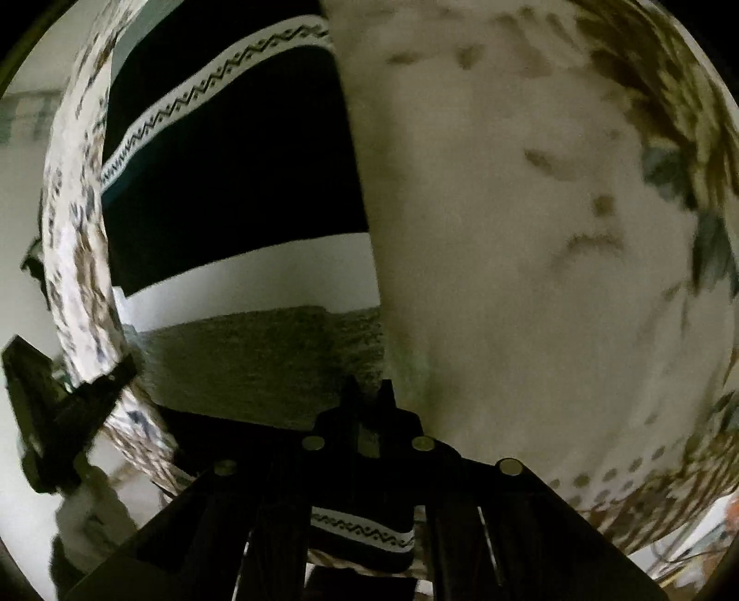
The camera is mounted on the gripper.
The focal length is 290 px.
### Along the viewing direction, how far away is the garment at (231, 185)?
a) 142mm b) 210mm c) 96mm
c) 96mm

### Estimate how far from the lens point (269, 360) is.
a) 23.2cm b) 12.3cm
b) 12.3cm

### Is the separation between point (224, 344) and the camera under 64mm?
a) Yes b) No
b) No

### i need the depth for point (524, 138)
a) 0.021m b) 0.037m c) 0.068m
c) 0.068m

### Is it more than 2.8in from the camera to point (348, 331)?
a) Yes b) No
a) Yes

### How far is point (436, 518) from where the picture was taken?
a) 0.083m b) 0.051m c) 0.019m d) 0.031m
b) 0.051m

